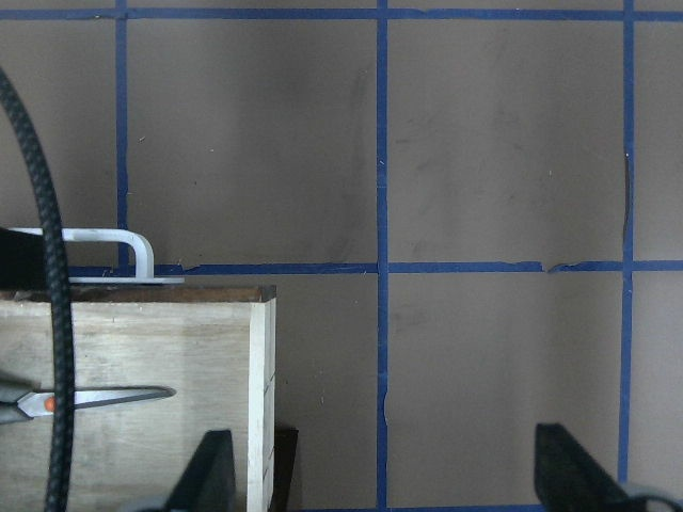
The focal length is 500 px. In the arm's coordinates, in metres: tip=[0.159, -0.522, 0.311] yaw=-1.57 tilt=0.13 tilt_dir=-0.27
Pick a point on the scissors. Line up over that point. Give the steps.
Scissors: pixel (22, 404)
Where the gripper would land: (348, 326)
Error right in the image: about -0.234 m
Error up in the image: about -0.035 m
Image right, in the arm's axes = (cos(yaw), sin(yaw)) = (cos(-1.57), sin(-1.57)) = (0.001, -1.000)
Image up, in the arm's axes = (-sin(yaw), cos(yaw)) = (1.000, 0.001)
Move = error right * image right + error up * image up = -0.234 * (0.001, -1.000) + (-0.035) * (1.000, 0.001) = (-0.035, 0.234) m
Target = tip + move = (0.159, -0.522) + (-0.035, 0.234) = (0.124, -0.288) m
Length of the move = sqrt((-0.035)^2 + 0.234^2) = 0.237 m
Already lined up (within 0.02 m)? 0.237 >= 0.02, so no
